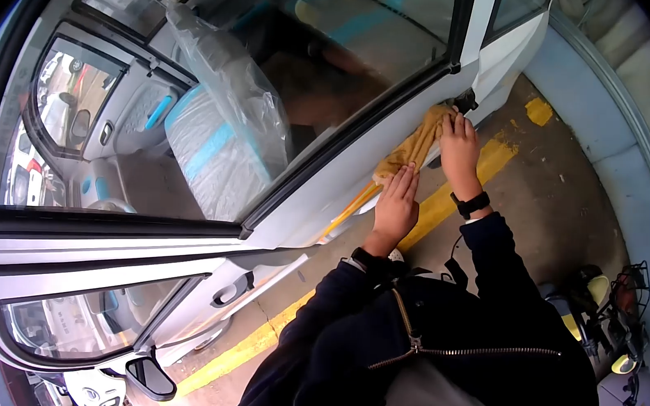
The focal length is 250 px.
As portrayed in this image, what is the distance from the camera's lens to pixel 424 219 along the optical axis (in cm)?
127.1

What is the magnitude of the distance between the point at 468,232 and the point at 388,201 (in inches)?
6.45

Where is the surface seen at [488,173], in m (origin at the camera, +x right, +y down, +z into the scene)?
(0.929, -0.199, 1.220)

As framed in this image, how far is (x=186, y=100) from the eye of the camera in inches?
41.64

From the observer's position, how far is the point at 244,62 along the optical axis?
1.426 feet

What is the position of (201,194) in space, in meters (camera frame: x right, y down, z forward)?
(-0.512, -0.048, 0.966)

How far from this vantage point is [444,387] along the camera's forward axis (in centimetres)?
14.7

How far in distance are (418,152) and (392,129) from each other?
97 mm

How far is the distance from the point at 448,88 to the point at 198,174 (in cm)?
95.7

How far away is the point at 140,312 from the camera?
712mm

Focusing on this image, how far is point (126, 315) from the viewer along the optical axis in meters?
0.650

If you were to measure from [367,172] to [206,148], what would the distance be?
74.5 centimetres

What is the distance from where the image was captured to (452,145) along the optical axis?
15.83 inches

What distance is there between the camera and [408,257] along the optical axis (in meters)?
1.294

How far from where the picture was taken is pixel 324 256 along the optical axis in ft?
4.773

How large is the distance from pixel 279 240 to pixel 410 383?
452 millimetres

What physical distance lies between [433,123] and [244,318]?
1.565m

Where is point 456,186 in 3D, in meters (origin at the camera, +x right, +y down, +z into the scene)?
(0.233, -0.035, 0.407)
